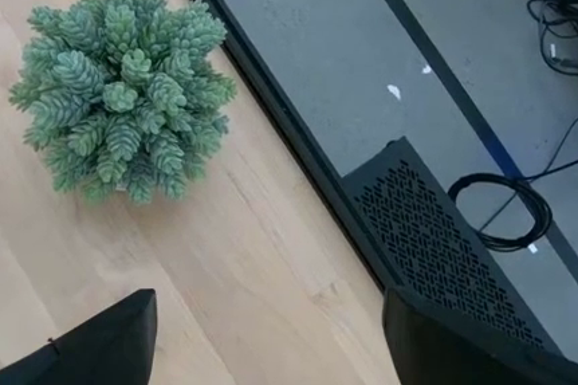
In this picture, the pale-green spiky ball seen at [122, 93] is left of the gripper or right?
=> Left
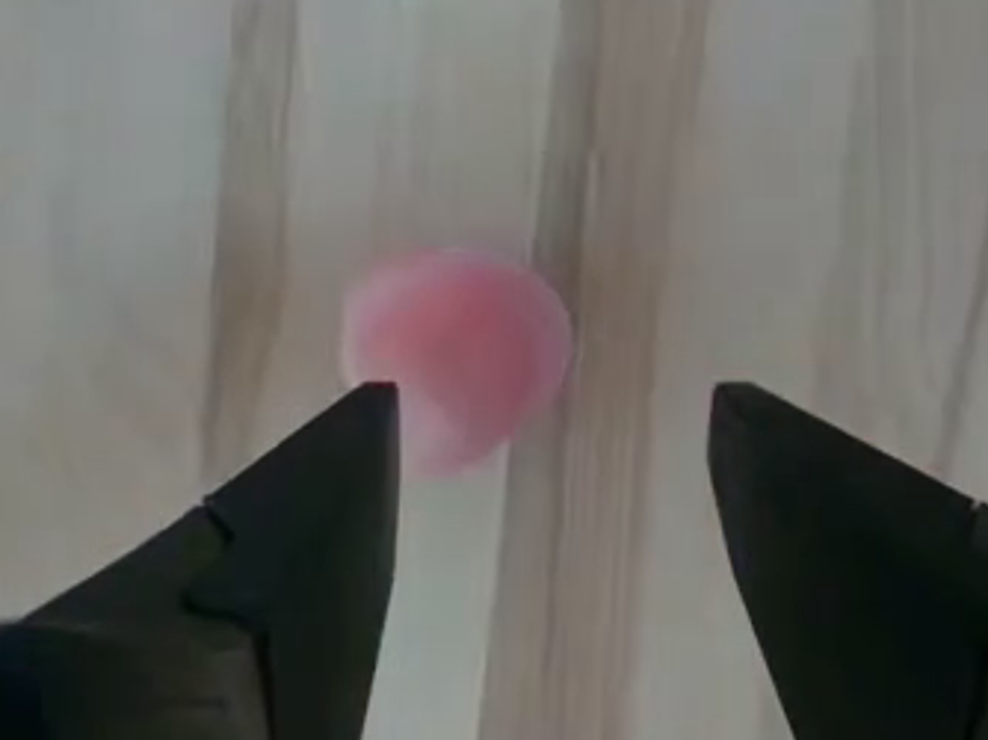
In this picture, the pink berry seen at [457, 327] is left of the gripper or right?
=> Left
